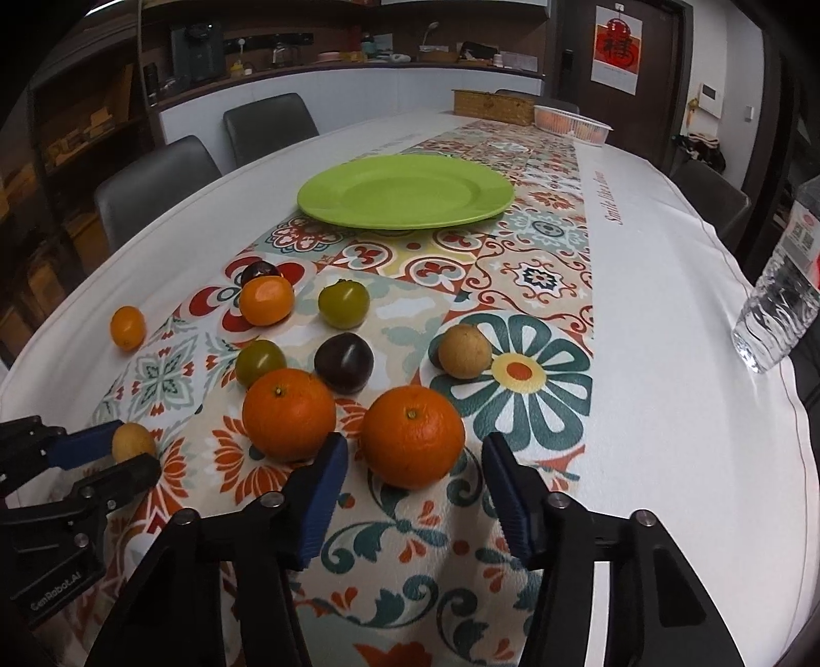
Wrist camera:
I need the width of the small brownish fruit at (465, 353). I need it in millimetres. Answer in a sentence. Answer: It's about 25 mm across.
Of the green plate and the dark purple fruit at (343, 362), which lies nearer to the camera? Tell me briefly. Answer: The dark purple fruit, by the look of it.
